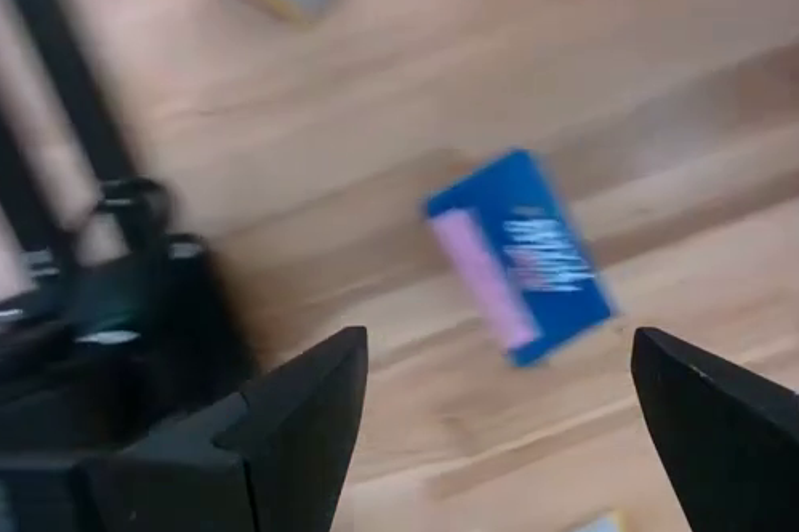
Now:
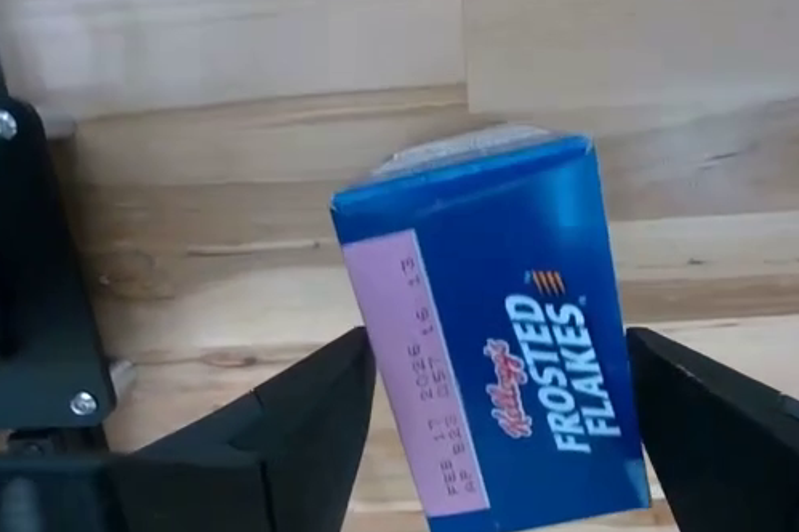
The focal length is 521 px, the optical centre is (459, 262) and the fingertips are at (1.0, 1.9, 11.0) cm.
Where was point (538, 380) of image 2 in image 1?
[546, 259]
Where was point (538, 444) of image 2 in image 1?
[556, 293]
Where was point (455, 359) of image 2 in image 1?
[501, 260]
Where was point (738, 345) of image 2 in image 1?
[689, 260]
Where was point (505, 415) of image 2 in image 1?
[530, 281]
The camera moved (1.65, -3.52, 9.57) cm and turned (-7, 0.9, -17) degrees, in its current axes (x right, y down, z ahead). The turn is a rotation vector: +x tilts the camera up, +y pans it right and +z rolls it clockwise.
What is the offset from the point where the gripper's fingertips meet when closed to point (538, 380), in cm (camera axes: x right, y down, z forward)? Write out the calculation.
Match in image 1: (546, 259)
Lens distortion: small
Without the rotation = (546, 259) rotated by (7, -0.9, 17) degrees = (545, 221)
Shift in y = 221 − 380 = -159 px
Pixels from centre = 221 − 262 = -41 px
Depth = (focal length × move down − pixels from centre × move ahead) / shift = (521 × (-3.52) − (-41) × 9.57) / (-159) = (-1833.92 − (-392.37)) / (-159) = -1441.55 / (-159) = 9.1 cm
Right of the camera = (x − centre x) × depth / focal length = (538 − 459) × 9.1 / 521 = 1.4 cm
Down from the camera = (y − centre y) × depth / focal length = (380 − 262) × 9.1 / 521 = 2.1 cm
Offset = (right, down, depth) − fingertips = (1.4, 2.1, 9.1) − (1.0, 1.9, 11.0) = (0.4, 0.2, -1.9) cm
Between the fingers? yes
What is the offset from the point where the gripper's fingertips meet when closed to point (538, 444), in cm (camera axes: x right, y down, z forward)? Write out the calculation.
Match in image 1: (556, 293)
Lens distortion: small
Without the rotation = (556, 293) rotated by (7, -0.9, 17) degrees = (544, 256)
Shift in y = 256 − 444 = -188 px
Pixels from centre = 256 − 262 = -6 px
Depth = (focal length × move down − pixels from centre × move ahead) / shift = (521 × (-3.52) − (-6) × 9.57) / (-188) = (-1833.92 − (-57.42)) / (-188) = -1776.5 / (-188) = 9.4 cm
Right of the camera = (x − centre x) × depth / focal length = (538 − 459) × 9.4 / 521 = 1.4 cm
Down from the camera = (y − centre y) × depth / focal length = (444 − 262) × 9.4 / 521 = 3.3 cm
Offset = (right, down, depth) − fingertips = (1.4, 3.3, 9.4) − (1.0, 1.9, 11.0) = (0.4, 1.4, -1.6) cm
Between the fingers? yes
